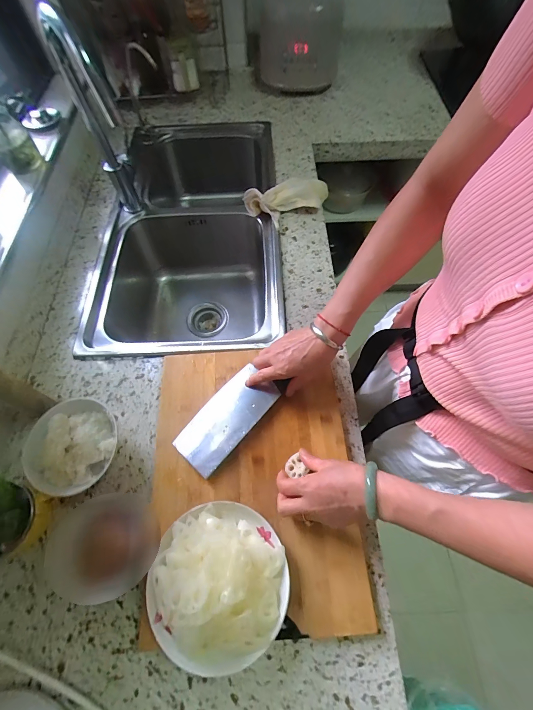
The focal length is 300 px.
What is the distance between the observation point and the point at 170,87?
87.8cm

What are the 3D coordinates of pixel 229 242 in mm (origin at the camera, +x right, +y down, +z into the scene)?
(-100, -302, 815)

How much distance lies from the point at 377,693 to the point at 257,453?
0.313 metres

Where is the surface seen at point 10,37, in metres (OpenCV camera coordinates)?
(-0.620, -0.771, 0.734)

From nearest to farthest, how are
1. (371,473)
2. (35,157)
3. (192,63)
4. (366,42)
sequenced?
1. (371,473)
2. (35,157)
3. (192,63)
4. (366,42)

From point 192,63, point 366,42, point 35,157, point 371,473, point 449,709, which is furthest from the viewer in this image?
point 366,42

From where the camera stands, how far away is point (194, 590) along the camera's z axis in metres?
0.327

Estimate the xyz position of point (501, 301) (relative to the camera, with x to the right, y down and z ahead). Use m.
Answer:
(0.160, -0.037, 0.207)

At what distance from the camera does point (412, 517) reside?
32.6 cm

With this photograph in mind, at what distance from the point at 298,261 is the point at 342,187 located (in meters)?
0.628

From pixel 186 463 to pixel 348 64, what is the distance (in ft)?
4.230

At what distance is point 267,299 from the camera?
633mm

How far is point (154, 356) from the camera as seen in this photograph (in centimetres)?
56.3

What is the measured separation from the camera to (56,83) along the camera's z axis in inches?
33.19

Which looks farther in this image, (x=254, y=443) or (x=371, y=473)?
(x=254, y=443)

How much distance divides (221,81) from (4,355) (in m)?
1.002

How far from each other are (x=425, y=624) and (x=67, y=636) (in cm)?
112.6

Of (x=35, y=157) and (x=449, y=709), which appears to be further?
(x=35, y=157)

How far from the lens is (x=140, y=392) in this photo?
533mm

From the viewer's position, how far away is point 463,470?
37.2 centimetres

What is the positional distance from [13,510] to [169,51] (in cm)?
110.8

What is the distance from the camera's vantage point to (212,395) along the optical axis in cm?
50.6

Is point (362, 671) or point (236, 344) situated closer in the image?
point (362, 671)
